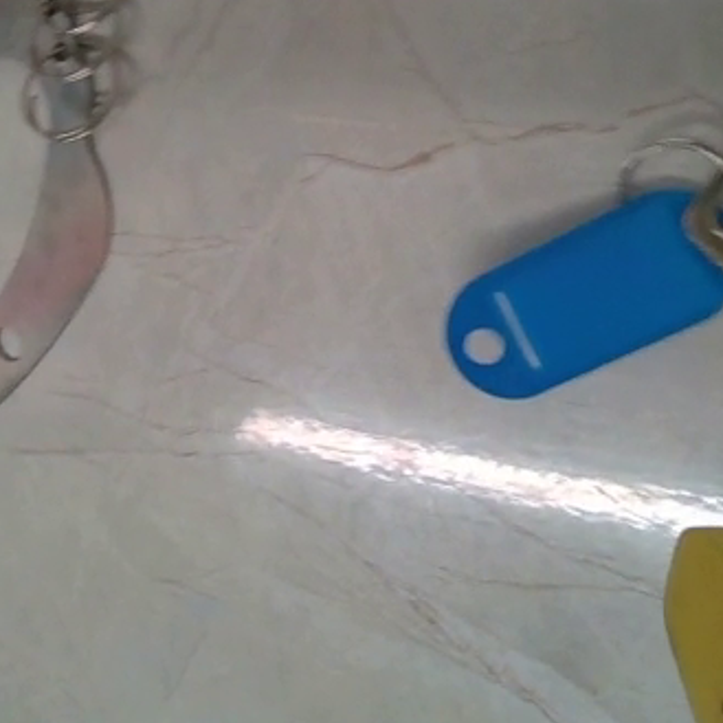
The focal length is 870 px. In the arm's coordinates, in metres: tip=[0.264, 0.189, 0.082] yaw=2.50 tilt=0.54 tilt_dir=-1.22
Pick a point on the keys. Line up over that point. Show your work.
Keys: at (598, 297)
Going straight down, the gripper lands at: (477, 399)
Offset right in the picture ≈ 0.018 m
Offset up in the picture ≈ 0.019 m
Picture right, in the arm's axes = (cos(yaw), sin(yaw)) = (cos(2.50), sin(2.50)) = (-0.801, 0.598)
Picture up, in the arm's axes = (-sin(yaw), cos(yaw)) = (-0.598, -0.801)
Move = offset right × picture right + offset up × picture up = 0.018 × (-0.801, 0.598) + 0.019 × (-0.598, -0.801) = (-0.026, -0.004) m
New position = tip + move = (0.264, 0.189) + (-0.026, -0.004) = (0.238, 0.185) m
Distance to move = √((-0.026)² + (-0.004)²) = 0.026 m
Lined up to begin with (within 0.02 m)? 0.026 ≥ 0.02, so no
